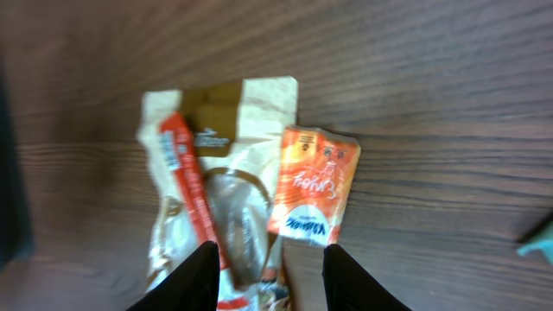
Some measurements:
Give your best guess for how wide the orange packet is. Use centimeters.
I'd put it at 4.5 centimeters.
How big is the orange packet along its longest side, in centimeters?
Probably 7.4 centimeters.
